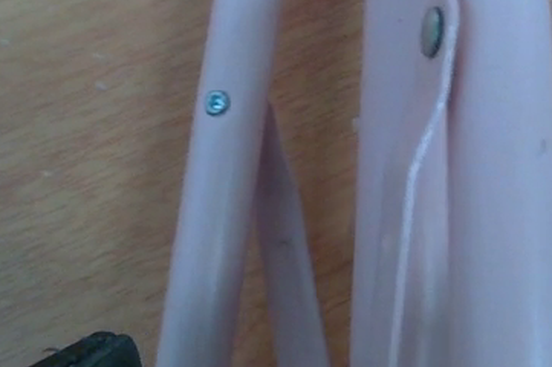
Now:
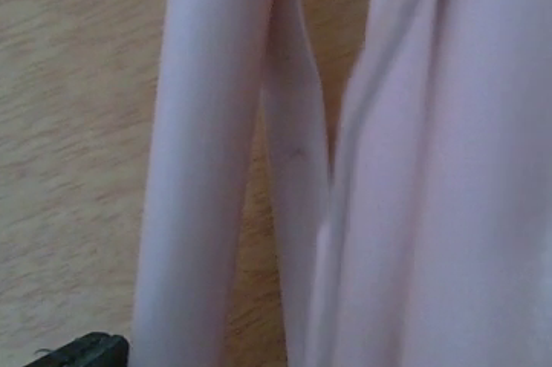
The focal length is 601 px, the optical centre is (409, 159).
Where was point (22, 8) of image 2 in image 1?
[93, 165]
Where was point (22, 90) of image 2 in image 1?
[90, 224]
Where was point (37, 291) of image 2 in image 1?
out of view
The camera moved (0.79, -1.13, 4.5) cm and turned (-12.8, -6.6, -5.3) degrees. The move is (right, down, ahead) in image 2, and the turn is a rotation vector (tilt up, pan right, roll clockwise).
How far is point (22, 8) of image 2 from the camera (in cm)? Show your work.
Match in image 1: (93, 165)
Lens distortion: too large to triangulate
Depth by eye ≈ 9.8 cm
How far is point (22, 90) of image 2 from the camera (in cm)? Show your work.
Match in image 1: (90, 224)
Lens distortion: small
With the camera's turn undone = (90, 224) rotated by (12.8, 6.6, 5.3) degrees = (174, 64)
Shift in x = 174 - 22 = 152 px
Pixels from centre = 174 - 409 = -235 px
Depth = (focal length * move right - pixels from centre * move ahead) / shift = (601 * 0.79 - (-235) * 4.5) / 152 = (474.79 - (-1057.5)) / 152 = 1532.29 / 152 = 10.1 cm
